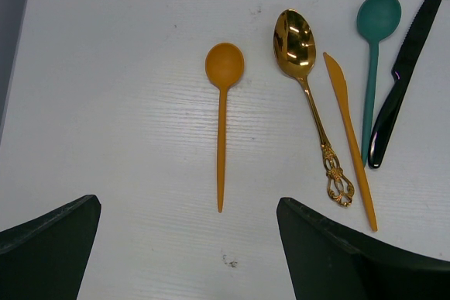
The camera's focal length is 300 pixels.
### If you push the dark knife at [403, 78] toward the centre of the photo, on which side of it are you, left or right?
right

### Which side of centre would the teal spoon at [372, 70] appear on in a copy of this photo wrongly mirrored left-to-right once, left or right?
left

### To guide a person at the camera from the teal spoon at [372, 70] to the gold spoon at [303, 78], do I say go left or right?
left

### To crop this photo so the orange spoon at [221, 118] is cut out but the dark knife at [403, 78] stays in, which side should be trimmed: left or right?
left

### To set a block down between the orange knife at [349, 133] and the orange spoon at [221, 118] in the image, which side of the orange knife at [349, 133] should it go on, left or right?
left

### To centre the orange knife at [349, 133] in the next shot, should the wrist yaw right or left?
right

